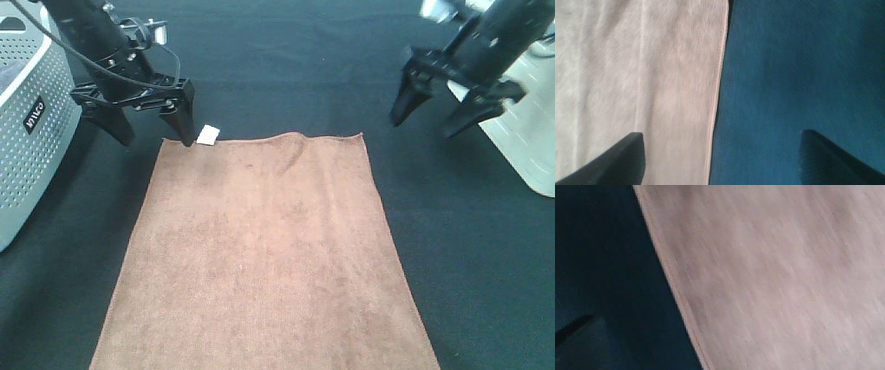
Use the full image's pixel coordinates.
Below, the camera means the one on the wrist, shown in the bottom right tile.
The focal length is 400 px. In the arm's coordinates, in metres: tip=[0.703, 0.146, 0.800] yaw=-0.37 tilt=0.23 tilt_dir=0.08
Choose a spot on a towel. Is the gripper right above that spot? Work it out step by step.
Towel: at (821, 240)
Spot straight below the gripper: (723, 271)
Gap right in the picture ≈ 0.047 m
Gap up in the picture ≈ 0.013 m
Picture right, in the arm's axes = (cos(yaw), sin(yaw)) = (cos(-0.37), sin(-0.37)) = (0.932, -0.362)
Picture up, in the arm's axes = (-sin(yaw), cos(yaw)) = (0.362, 0.932)
Move = gap right · picture right + gap up · picture up = 0.047 · (0.932, -0.362) + 0.013 · (0.362, 0.932) = (0.049, -0.005) m
Goal = tip + move = (0.703, 0.146) + (0.049, -0.005) = (0.752, 0.141) m
Length of the move = √(0.049² + (-0.005)²) = 0.049 m
Lined up (within 0.02 m)? 0.049 ≥ 0.02, so no
